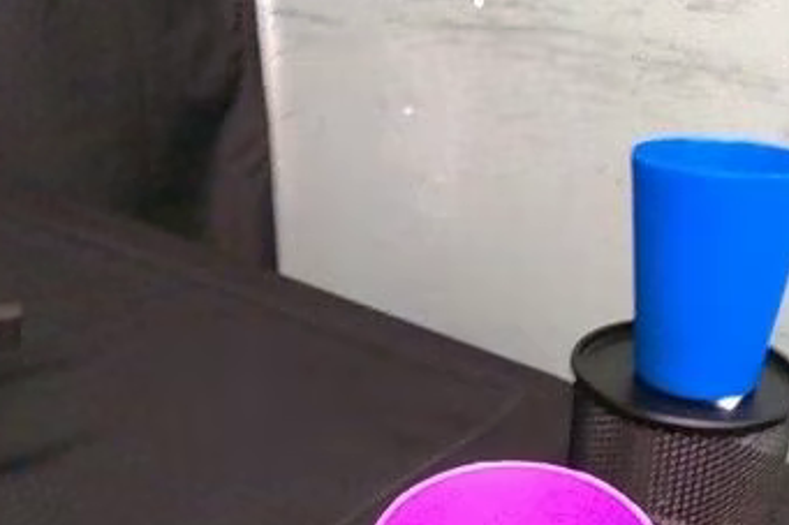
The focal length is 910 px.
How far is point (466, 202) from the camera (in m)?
0.919
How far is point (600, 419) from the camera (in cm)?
32.2
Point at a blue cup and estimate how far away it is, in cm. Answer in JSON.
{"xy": [720, 206], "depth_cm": 28.5}
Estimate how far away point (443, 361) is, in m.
0.557
